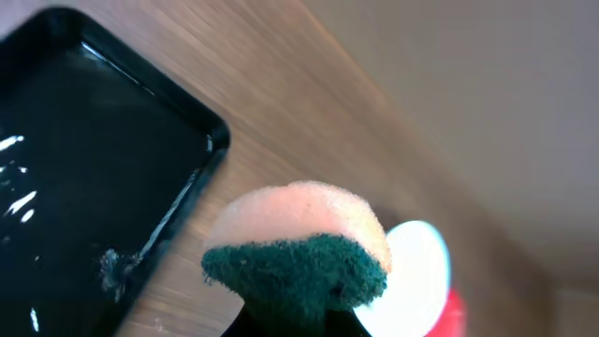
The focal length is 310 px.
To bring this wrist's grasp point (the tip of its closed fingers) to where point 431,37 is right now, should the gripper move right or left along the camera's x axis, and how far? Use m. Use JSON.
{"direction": "right", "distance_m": 0.189}

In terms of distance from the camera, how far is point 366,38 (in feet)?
1.559

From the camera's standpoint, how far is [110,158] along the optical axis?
284mm

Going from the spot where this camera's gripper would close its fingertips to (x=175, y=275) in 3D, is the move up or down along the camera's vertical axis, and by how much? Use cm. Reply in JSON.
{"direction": "down", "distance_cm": 7.3}

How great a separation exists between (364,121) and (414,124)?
13.3 centimetres

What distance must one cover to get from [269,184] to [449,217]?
422 millimetres

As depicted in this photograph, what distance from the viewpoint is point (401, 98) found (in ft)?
1.790

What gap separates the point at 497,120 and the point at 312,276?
21.79 inches

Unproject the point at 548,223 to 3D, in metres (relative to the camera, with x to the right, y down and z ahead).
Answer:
(0.555, 0.121, 0.670)

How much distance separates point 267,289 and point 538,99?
535 mm

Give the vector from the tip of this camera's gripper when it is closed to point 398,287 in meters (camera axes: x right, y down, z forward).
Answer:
(0.157, 0.156, 0.389)

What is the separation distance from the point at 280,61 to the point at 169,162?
212 millimetres

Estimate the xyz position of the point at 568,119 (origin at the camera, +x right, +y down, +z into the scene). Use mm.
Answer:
(401, -75, 450)

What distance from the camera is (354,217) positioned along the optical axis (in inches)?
2.94

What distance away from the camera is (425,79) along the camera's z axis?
493 mm

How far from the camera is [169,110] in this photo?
1.055 ft

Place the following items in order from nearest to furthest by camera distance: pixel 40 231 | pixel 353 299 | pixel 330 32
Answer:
1. pixel 353 299
2. pixel 40 231
3. pixel 330 32

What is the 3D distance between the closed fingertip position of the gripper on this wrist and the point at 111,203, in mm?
253

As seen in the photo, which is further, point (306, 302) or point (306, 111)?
point (306, 111)

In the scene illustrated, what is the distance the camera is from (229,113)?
0.369m

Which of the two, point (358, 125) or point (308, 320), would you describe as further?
point (358, 125)

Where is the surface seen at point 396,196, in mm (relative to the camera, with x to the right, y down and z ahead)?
(167, 47, 528)

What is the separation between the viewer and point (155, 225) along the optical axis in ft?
0.979

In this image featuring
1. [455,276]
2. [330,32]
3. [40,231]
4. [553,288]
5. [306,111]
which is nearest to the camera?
[40,231]

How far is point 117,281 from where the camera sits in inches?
10.72

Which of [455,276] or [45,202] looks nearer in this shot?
[45,202]

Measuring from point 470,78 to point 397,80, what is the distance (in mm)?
111
